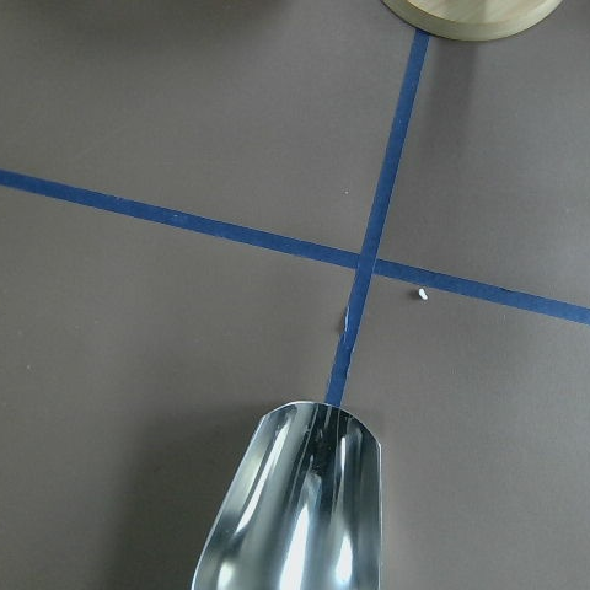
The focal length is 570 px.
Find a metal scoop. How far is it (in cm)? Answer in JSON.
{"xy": [298, 523], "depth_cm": 31.4}
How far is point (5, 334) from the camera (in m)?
0.346
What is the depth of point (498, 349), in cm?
34.6
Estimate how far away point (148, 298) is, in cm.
34.9
